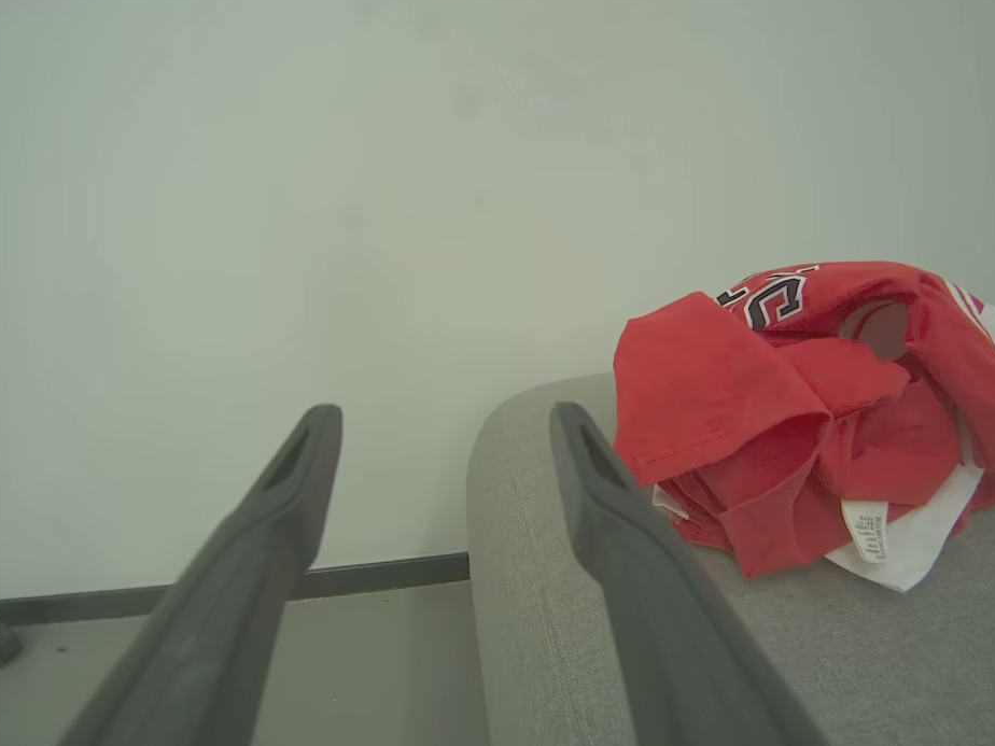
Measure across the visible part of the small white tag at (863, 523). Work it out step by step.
Physical size: about 2.8 cm
Opposite edges: (863, 558), (864, 501)
Size in pixels = sqrt((864 - 863)^2 + (558 - 501)^2) = 57 px
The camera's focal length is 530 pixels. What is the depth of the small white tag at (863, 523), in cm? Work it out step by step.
Distance from the camera = focal length * physical size / size in pixels = 530 * 2.8 / 57 = 26.0 cm
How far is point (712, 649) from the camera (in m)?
0.061
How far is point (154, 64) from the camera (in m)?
0.481
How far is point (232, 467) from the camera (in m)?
0.684
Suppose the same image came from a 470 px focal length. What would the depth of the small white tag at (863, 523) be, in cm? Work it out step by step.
Distance from the camera = focal length * physical size / size in pixels = 470 * 2.8 / 57 = 23.1 cm
